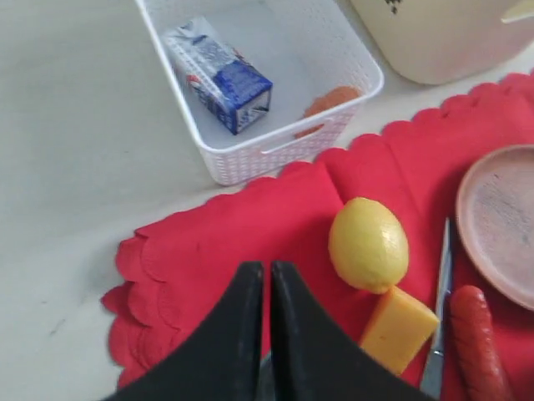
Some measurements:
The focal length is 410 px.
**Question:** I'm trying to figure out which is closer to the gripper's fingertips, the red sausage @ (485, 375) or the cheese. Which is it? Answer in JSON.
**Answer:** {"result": "cheese"}

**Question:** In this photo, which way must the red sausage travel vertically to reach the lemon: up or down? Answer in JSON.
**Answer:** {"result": "up"}

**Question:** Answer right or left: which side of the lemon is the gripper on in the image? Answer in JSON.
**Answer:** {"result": "left"}

